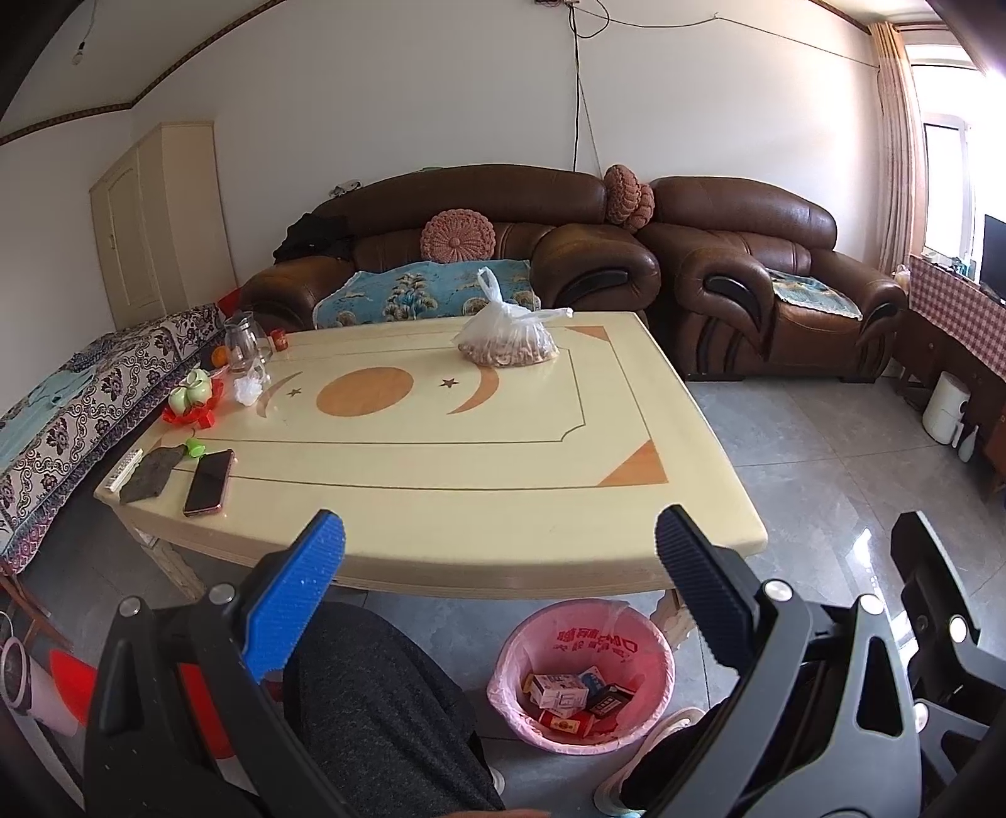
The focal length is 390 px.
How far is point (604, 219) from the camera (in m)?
1.836
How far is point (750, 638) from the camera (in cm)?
6.1
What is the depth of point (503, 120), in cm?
174.7
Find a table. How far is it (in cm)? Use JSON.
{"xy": [478, 466], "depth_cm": 55.1}
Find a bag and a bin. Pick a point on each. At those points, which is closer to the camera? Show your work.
Bag: pixel (507, 340), depth ≈ 78.5 cm
Bin: pixel (582, 677), depth ≈ 58.9 cm
Compare the depths: 58.9 < 78.5
Closer to the camera: bin
